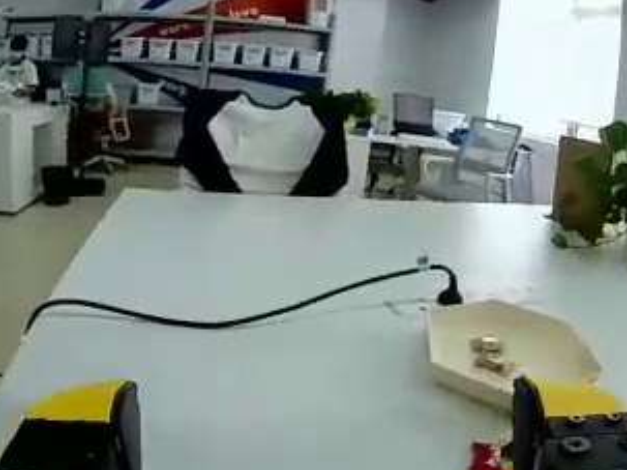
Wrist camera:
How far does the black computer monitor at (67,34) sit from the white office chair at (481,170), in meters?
Around 3.373 metres

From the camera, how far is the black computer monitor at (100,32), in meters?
Around 3.214 metres

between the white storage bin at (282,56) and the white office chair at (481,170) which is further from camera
The white storage bin

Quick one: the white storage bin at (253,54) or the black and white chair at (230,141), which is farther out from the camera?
The white storage bin

